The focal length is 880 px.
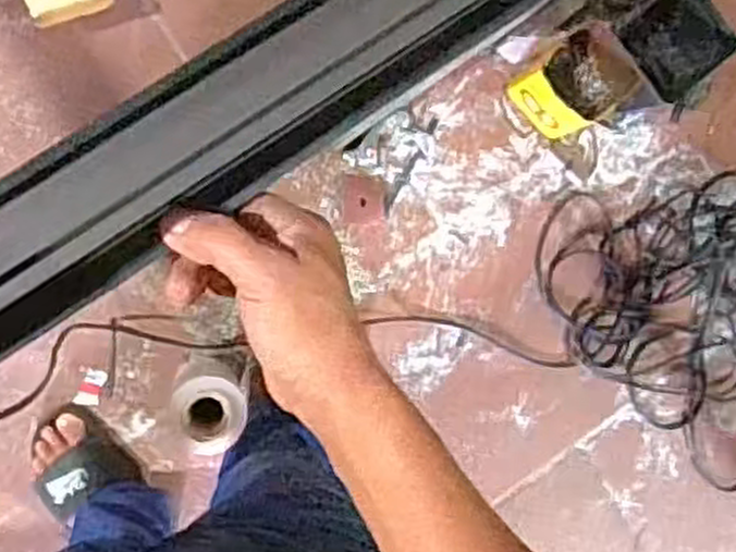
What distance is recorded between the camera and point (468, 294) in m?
1.369

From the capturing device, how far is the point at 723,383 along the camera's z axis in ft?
4.715

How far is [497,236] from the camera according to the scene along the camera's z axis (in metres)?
1.373

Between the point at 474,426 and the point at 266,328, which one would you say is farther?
the point at 474,426

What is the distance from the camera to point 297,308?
421 millimetres

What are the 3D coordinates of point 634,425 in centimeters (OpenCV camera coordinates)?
(42.6, 23.7, 142.4)

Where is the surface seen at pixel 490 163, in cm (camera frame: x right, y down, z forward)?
(19.1, -17.5, 136.2)

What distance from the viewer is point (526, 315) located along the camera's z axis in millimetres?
1389

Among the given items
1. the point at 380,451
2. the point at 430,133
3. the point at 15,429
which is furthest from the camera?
the point at 430,133

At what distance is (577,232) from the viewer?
4.572 ft

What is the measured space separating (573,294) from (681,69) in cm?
39.0

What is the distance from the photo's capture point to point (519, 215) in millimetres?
1377

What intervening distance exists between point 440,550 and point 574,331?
103.9 cm

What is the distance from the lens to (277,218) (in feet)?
1.482

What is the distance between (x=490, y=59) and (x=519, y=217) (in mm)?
251

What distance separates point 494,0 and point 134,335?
3.092 ft

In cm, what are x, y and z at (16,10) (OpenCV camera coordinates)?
(-50.2, -37.9, 123.1)

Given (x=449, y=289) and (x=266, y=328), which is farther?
(x=449, y=289)

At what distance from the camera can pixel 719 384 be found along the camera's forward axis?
1.436 m

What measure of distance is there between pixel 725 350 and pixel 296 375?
1.183m

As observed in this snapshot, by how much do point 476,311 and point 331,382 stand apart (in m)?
0.970

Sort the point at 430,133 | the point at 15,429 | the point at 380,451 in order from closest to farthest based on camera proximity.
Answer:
the point at 380,451
the point at 15,429
the point at 430,133

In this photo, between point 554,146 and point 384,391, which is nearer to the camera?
point 384,391
